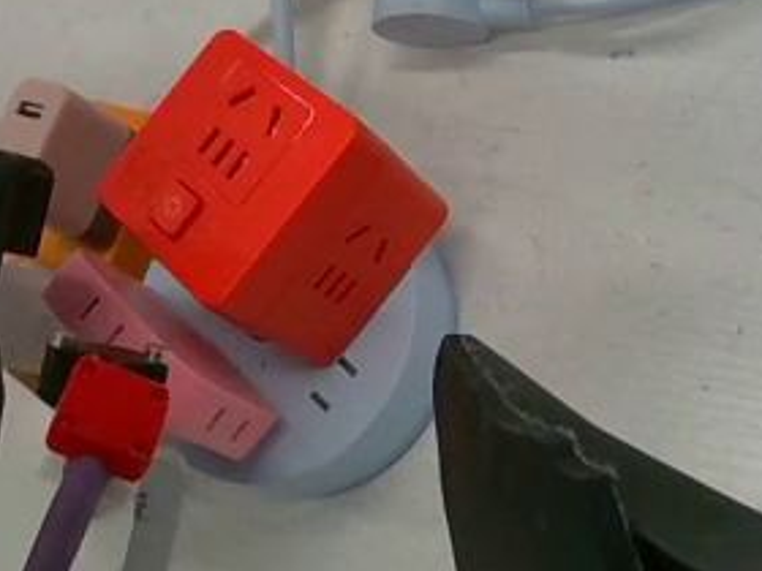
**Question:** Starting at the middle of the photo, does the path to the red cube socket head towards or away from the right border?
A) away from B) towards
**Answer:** A

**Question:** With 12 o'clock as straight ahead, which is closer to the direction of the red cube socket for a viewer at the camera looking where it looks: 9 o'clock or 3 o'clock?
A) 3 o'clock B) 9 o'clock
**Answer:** B

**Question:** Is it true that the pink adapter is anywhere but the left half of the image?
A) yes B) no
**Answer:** B

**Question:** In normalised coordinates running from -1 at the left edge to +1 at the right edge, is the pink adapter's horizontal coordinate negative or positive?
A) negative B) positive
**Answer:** A

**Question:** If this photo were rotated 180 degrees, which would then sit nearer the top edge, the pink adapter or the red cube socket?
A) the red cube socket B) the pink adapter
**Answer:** B

